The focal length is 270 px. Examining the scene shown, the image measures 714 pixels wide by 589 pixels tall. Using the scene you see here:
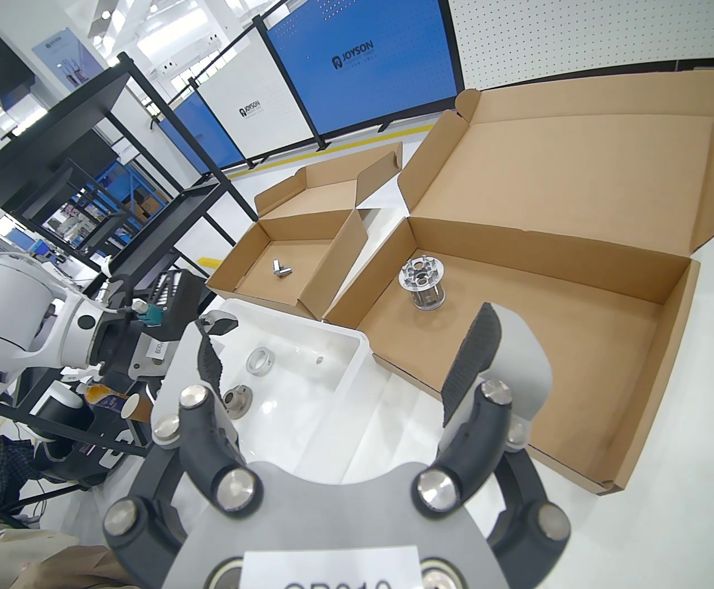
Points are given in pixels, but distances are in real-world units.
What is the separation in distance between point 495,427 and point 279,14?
2.618m

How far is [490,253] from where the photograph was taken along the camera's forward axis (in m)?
0.354

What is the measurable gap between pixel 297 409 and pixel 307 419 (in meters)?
0.025

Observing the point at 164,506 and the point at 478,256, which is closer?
the point at 164,506

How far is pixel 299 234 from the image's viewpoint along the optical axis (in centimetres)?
62.8

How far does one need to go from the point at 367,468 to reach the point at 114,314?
310mm

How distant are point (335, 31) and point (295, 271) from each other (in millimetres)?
1951

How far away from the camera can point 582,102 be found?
1.051 feet

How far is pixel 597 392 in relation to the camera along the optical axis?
0.753ft

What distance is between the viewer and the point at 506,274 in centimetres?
34.1

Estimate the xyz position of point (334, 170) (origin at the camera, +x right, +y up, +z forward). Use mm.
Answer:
(-48, 315, 703)

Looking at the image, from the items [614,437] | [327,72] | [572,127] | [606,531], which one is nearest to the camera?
[606,531]

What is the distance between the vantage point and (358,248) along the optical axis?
1.651ft

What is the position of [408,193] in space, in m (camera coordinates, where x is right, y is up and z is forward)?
(0.080, 0.140, 0.388)

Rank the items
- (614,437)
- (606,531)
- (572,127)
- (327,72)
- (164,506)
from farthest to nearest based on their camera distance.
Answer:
(327,72) → (572,127) → (614,437) → (606,531) → (164,506)

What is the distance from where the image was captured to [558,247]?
0.919ft

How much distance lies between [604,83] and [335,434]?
0.525 metres

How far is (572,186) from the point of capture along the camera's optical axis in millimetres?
285

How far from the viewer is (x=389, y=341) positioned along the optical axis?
0.364 meters

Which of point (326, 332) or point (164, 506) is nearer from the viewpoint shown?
point (164, 506)

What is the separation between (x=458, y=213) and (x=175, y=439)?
0.367 metres

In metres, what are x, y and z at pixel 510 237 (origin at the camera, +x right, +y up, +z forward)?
(0.188, 0.062, 0.316)

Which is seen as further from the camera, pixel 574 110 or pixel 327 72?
pixel 327 72
